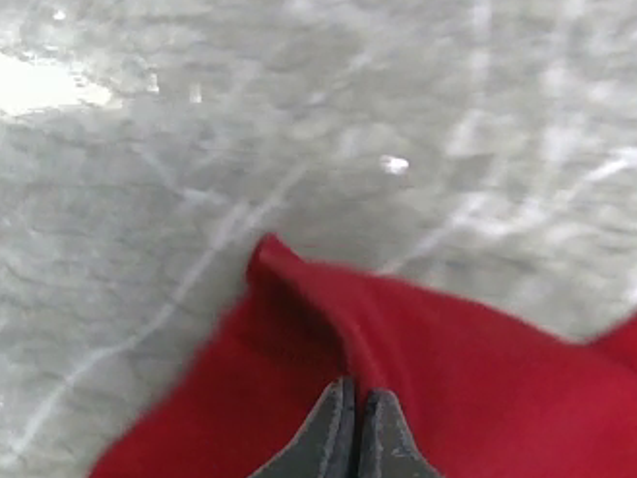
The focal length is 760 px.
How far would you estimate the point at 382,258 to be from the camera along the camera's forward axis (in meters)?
0.272

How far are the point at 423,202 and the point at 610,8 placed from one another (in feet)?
0.349

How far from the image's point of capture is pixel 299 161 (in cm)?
25.9

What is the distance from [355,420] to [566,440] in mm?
179

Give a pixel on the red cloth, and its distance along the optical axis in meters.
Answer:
(593, 407), 0.274 meters

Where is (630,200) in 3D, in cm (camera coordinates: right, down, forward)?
(12.7, -1.6, 30.2)

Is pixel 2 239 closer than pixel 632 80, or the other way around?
pixel 2 239

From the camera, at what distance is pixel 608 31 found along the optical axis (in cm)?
28.9

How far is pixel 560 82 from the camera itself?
11.24 inches

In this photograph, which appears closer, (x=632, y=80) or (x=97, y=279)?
(x=97, y=279)

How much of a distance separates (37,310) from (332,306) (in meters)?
0.090

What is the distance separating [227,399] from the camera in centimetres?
24.9

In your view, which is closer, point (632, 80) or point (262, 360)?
point (262, 360)

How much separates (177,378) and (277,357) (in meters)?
0.035

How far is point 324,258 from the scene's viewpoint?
0.265 m

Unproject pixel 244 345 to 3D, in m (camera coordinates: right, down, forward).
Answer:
(-0.024, 0.035, 0.250)

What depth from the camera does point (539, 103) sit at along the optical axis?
284 millimetres

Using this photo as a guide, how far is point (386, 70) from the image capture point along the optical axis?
0.867ft
